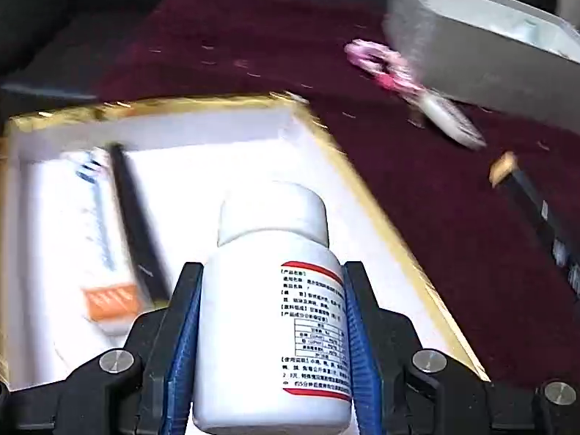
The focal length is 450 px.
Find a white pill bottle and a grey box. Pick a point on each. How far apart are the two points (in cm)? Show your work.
White pill bottle: pixel (276, 312), depth ≈ 8.8 cm
Grey box: pixel (494, 48), depth ≈ 42.9 cm
Offset in the image plane ≈ 28.8 cm
Depth offset = 42.9 - 8.8 = 34.1 cm
Distance = sqrt(offset in the image plane^2 + depth offset^2) = sqrt(28.8^2 + 34.1^2) = 44.6 cm
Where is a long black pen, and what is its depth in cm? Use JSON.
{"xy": [138, 224], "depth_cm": 27.1}
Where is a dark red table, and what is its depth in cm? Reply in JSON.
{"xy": [450, 224], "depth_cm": 34.2}
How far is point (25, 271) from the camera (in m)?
0.24
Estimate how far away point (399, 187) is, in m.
0.36
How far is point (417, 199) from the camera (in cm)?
35.7
